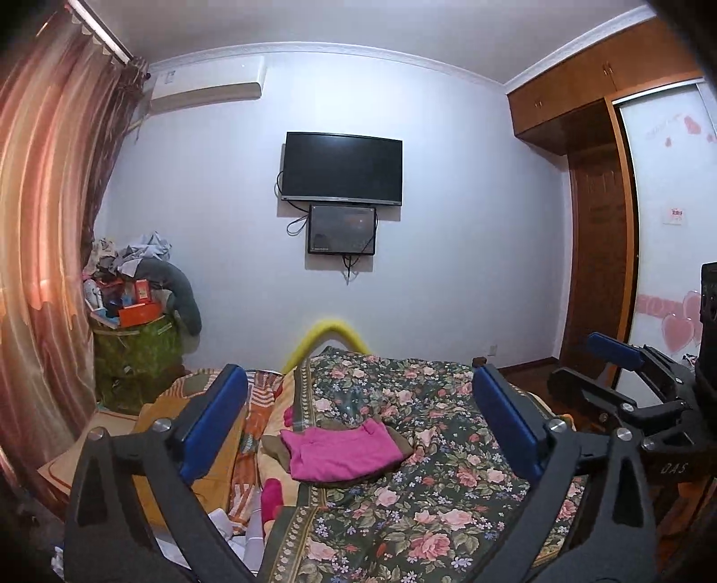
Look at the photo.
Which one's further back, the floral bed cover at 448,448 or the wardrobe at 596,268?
wardrobe
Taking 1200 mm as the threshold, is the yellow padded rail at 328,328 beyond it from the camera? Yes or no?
yes
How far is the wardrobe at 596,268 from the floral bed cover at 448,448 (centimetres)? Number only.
219.4
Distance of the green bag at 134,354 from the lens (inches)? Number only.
40.9
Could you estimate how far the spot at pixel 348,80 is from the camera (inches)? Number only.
59.0
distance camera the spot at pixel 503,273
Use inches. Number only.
75.2
